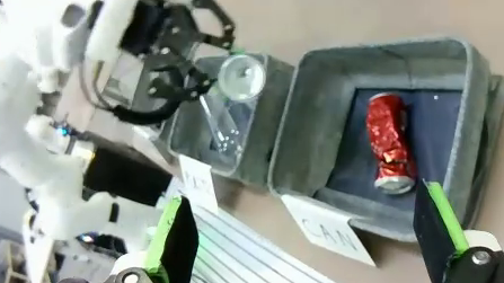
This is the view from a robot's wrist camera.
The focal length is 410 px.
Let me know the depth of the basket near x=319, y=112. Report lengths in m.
0.629 metres

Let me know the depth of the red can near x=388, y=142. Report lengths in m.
0.502 metres

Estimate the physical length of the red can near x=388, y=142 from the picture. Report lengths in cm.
13.2 centimetres

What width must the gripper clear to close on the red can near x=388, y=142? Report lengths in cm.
4.5 centimetres

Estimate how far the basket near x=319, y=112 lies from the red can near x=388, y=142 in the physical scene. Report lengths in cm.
15.3 centimetres

